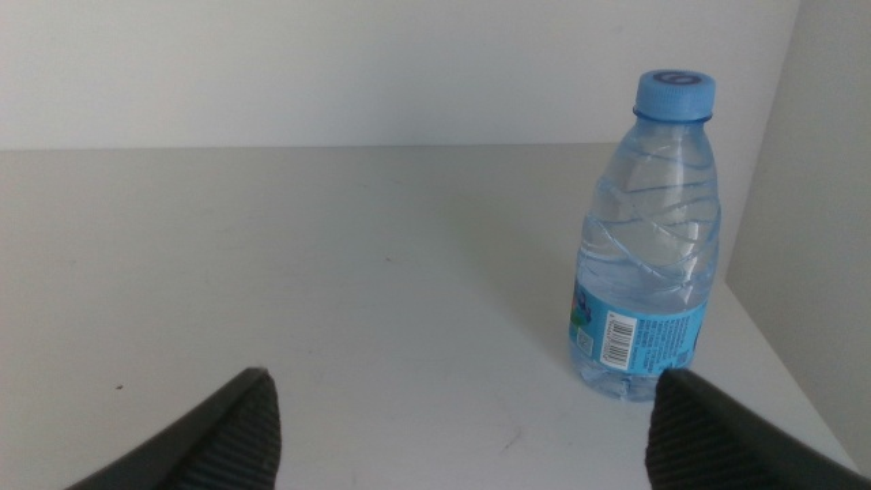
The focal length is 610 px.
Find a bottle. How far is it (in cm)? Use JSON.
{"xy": [651, 222], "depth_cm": 27.0}
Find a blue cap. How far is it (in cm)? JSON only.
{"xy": [675, 90], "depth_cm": 24.6}
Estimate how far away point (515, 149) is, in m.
0.637
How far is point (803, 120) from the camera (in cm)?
55.1
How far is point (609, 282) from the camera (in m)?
0.289
